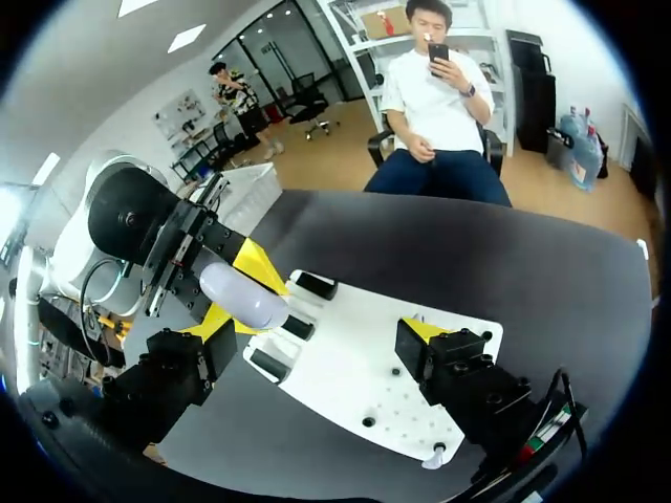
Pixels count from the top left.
What's the depth to pixel <458, 233>? No need to be exact. Spell it out.
Answer:
twenty-seven centimetres
How much greater is the camera distance to pixel <363, 100> than to pixel <185, 267>? No need to be exact. Spell it out.
Answer:
two hundred ninety-seven centimetres
Between pixel <479, 93> and pixel <392, 263>, what's closest to the camera?
Answer:
pixel <392, 263>
Say the depth of pixel <290, 227>. No need to be exact. Spell it out.
Answer:
forty-three centimetres
Looking at this photo, what's the depth of pixel <170, 281>? No need to be exact. Spell it out.
Answer:
fourteen centimetres
What is the true 3D distance from pixel <185, 267> to pixel <290, 227>? No need to be exact. Spell it out.
Answer:
twenty-eight centimetres
